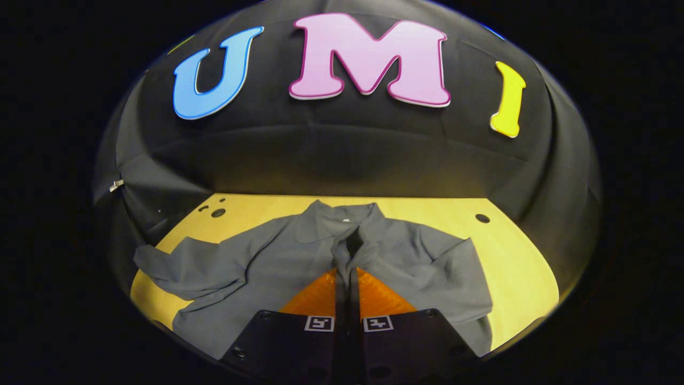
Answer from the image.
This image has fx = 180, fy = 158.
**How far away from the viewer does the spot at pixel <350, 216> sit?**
Roughly 43.0cm from the viewpoint.

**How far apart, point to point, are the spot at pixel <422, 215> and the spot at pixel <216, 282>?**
~51.2cm

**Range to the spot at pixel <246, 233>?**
It's roughly 34.6cm from the lens.

